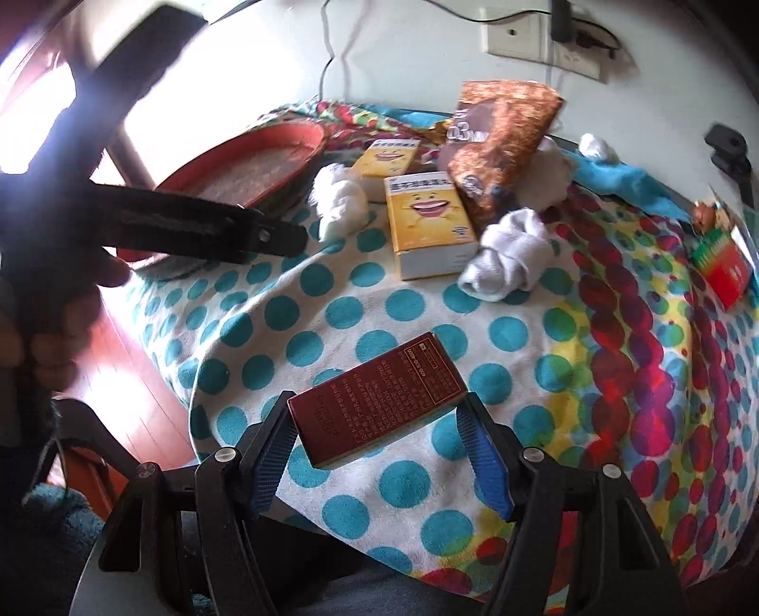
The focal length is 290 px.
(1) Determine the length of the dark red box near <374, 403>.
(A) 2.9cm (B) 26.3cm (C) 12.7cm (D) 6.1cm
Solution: (D)
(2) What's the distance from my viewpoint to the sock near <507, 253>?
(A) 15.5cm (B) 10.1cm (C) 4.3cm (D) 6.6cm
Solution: (A)
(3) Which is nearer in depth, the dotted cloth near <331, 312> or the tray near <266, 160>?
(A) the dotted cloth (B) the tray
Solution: (A)
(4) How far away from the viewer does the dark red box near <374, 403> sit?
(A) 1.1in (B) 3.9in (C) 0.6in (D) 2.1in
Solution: (B)
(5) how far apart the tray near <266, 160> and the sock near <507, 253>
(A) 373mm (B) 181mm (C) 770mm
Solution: (A)
